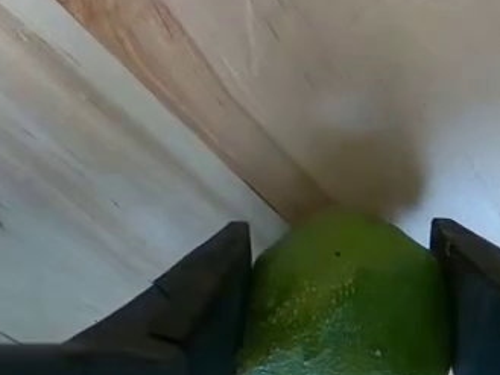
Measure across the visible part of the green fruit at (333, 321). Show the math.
Physical size ≈ 3.6 cm
Edge pixels: (248, 321), (446, 321)
Apparent size = 446 - 248 = 198 px
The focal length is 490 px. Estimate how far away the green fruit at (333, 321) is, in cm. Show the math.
Distance = focal length * physical size / apparent size = 490 * 3.6 / 198 = 8.9 cm
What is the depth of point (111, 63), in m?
0.10
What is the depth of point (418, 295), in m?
0.09
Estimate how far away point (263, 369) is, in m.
0.09
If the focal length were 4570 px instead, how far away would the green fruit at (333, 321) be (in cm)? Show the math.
Distance = focal length * physical size / apparent size = 4570 * 3.6 / 198 = 83.1 cm
